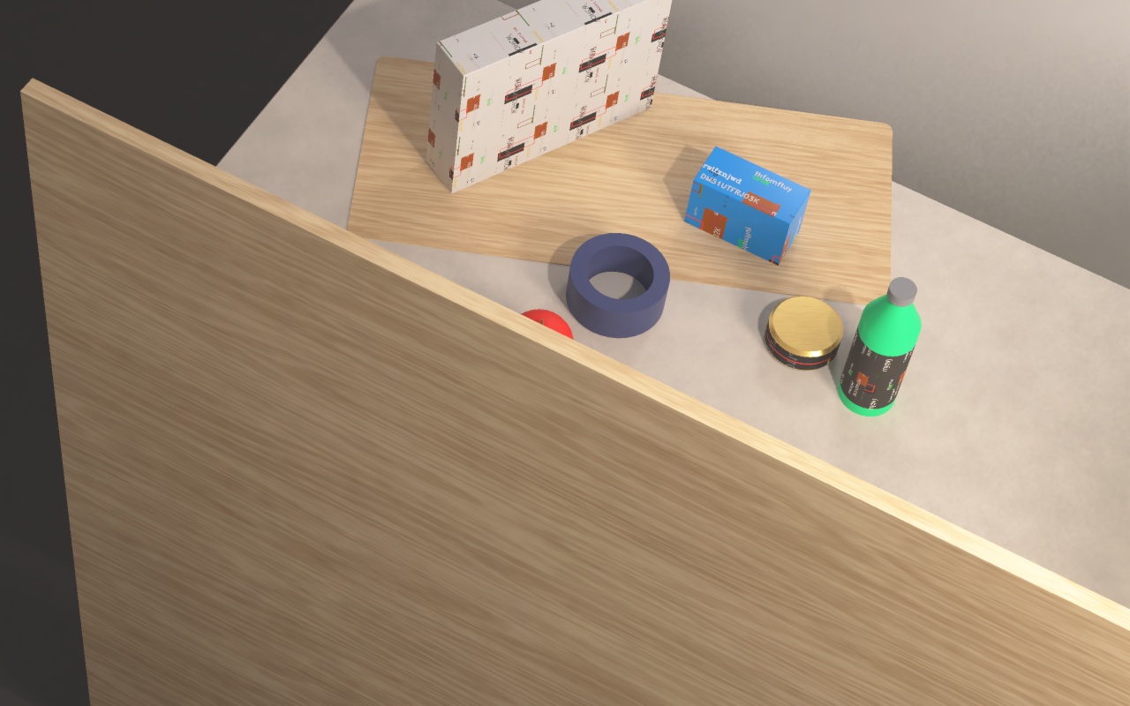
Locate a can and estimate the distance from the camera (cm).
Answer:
(803, 333), 277.9 cm

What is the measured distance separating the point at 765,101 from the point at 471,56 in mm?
801

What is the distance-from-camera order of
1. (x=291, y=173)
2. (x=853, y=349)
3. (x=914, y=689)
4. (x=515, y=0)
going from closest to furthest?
(x=914, y=689)
(x=853, y=349)
(x=291, y=173)
(x=515, y=0)

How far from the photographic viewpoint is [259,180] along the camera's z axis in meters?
2.87

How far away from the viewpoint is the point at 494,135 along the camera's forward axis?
2.85 meters

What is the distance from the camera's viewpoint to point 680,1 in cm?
338.3

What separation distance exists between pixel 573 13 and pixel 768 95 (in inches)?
27.41

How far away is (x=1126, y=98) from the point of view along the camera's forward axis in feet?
10.25

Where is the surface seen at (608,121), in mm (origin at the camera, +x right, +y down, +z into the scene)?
(52, -277, 2965)

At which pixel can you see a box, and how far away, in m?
(539, 82), 2.817 m

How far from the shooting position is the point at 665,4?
9.334 feet

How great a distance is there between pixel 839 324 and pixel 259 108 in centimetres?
165.0

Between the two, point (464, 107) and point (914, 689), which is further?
point (464, 107)

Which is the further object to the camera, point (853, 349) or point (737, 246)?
point (737, 246)

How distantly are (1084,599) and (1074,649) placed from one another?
0.07 m

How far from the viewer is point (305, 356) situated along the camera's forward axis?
8.063ft

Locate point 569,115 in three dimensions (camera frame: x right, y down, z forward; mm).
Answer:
(6, -279, 2905)

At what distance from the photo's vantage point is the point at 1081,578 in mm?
2668

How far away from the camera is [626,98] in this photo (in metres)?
2.95
